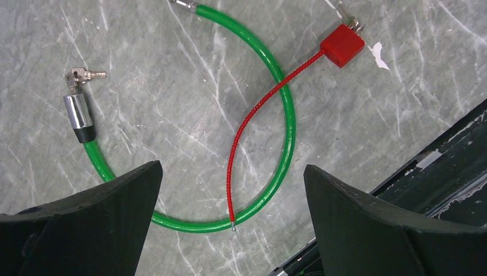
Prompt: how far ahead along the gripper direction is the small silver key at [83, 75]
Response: 0.164 m

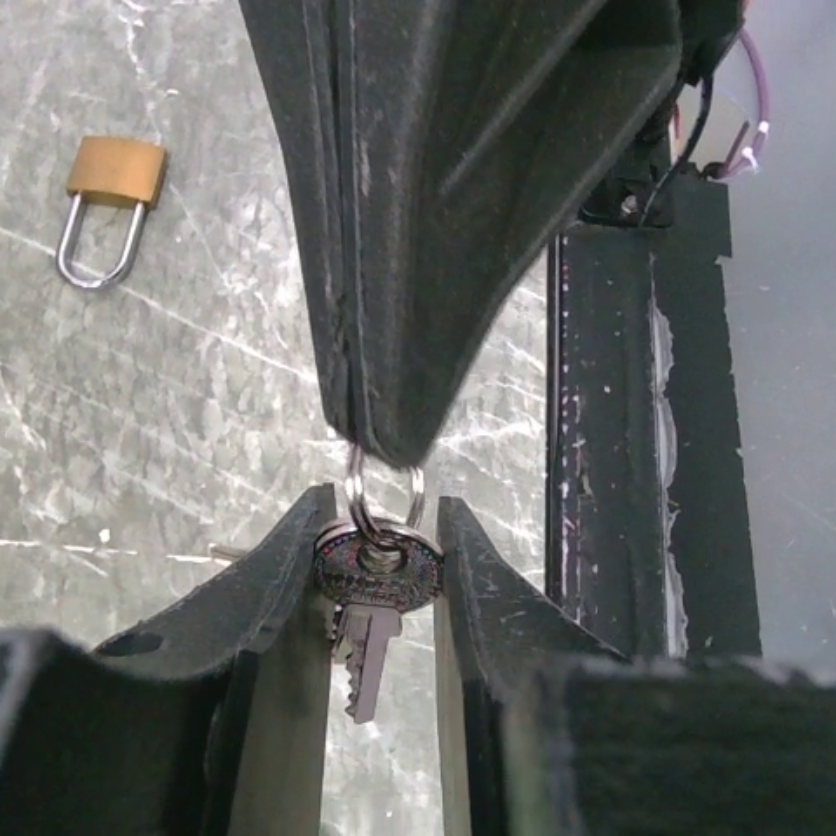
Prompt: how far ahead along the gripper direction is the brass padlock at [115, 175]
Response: 0.362 m

